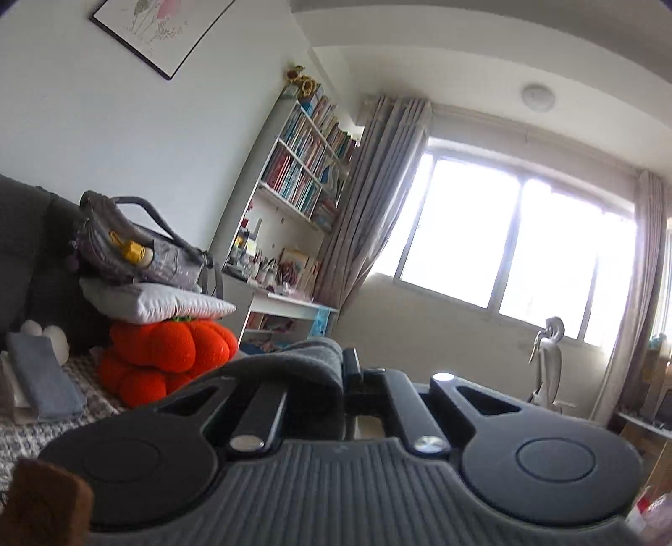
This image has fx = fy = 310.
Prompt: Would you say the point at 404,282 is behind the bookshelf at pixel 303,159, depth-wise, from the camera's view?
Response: Yep.

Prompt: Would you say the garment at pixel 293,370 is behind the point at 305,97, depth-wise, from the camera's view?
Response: Nope.

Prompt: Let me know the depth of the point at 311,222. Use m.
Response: 2.212

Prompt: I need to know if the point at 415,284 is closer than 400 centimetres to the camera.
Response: Yep.

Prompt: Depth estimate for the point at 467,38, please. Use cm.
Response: 118.4

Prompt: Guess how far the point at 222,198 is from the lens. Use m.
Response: 1.533

